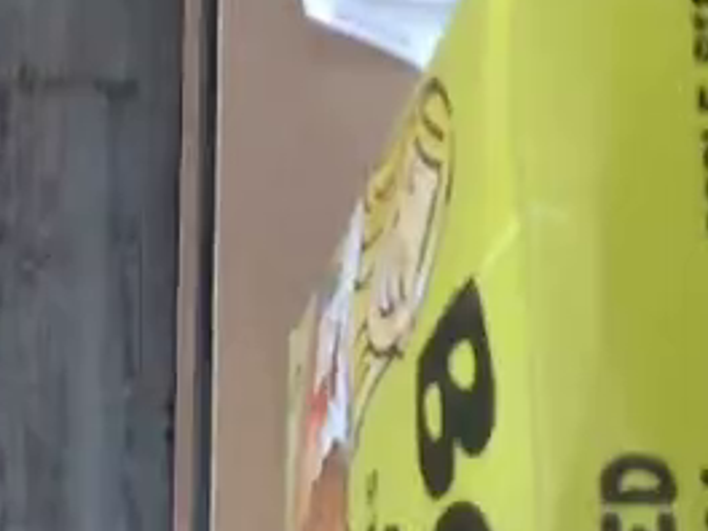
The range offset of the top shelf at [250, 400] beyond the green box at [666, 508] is 15.8 cm.
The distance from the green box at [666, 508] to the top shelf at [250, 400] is 16.5 cm.
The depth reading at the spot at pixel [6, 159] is 110.1 cm.
